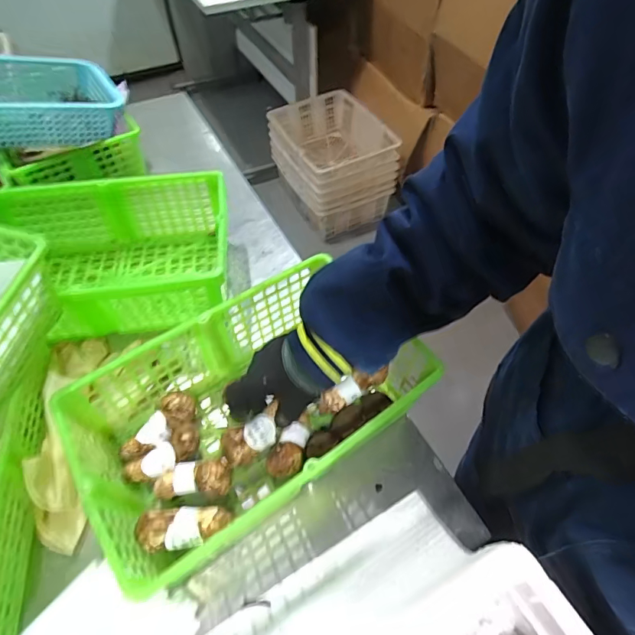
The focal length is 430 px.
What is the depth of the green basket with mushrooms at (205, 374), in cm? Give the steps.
Edge pixels: (95, 537), (423, 342)
Physical size ≈ 41.9 cm
Apparent size = √((423 − 95)² + (537 − 342)²) = 382 px
Distance from the camera = focal length × physical size ÷ apparent size = 430 × 41.9 ÷ 382 = 47.2 cm
